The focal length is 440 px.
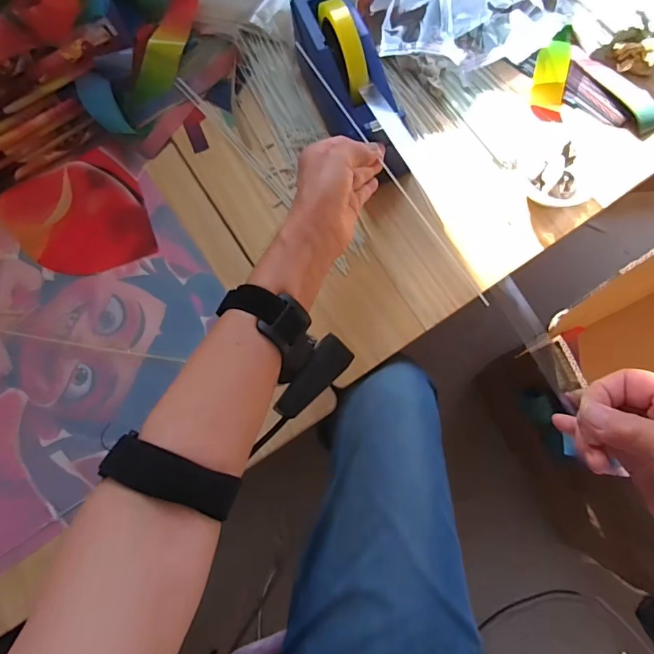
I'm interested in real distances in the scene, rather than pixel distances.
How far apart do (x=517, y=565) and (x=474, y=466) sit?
0.203m

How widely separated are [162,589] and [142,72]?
0.576m

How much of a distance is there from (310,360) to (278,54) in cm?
44.2

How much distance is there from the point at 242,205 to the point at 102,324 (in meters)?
0.209

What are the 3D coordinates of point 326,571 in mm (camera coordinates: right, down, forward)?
(1, 242, 447)

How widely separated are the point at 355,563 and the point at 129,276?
1.306ft

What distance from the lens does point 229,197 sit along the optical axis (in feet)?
1.758

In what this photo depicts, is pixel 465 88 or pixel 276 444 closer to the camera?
pixel 276 444

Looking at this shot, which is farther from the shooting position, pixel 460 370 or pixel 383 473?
pixel 460 370

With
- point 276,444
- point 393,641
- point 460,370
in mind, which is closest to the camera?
point 393,641

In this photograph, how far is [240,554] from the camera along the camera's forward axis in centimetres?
87.9

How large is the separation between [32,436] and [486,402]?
81.5cm

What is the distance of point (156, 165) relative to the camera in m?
0.563

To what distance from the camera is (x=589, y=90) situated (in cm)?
50.3

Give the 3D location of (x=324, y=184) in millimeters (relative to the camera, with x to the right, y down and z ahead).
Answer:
(-1, -112, 341)

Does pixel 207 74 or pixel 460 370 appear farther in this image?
pixel 460 370

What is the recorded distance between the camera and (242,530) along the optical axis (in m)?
0.894

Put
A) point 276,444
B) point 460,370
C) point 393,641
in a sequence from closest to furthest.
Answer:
1. point 393,641
2. point 276,444
3. point 460,370

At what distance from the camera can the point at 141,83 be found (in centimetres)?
56.2

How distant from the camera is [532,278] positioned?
1033 mm

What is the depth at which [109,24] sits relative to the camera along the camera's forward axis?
50.9 cm

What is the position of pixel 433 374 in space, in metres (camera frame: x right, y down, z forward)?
(0.257, 0.112, 1.031)

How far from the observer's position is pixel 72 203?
21.62 inches
